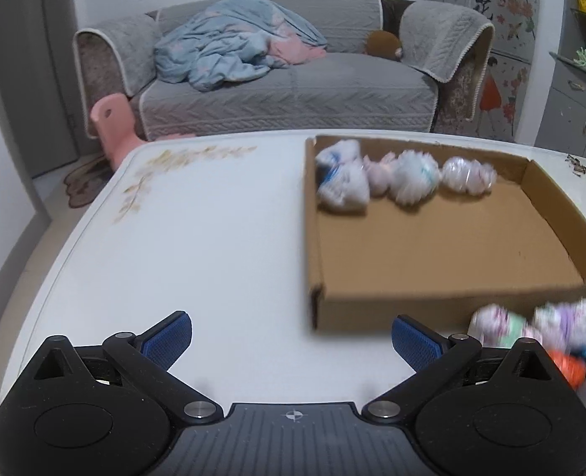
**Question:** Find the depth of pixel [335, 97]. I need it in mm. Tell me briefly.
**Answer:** About 1063 mm from the camera.

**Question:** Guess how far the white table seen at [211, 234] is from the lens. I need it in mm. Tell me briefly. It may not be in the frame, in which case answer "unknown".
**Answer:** I'd say 317 mm.

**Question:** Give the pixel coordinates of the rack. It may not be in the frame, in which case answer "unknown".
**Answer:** unknown

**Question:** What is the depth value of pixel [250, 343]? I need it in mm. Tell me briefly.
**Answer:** Maybe 225 mm.

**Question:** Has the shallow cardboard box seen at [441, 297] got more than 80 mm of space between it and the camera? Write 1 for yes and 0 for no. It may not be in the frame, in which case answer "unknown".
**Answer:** 1

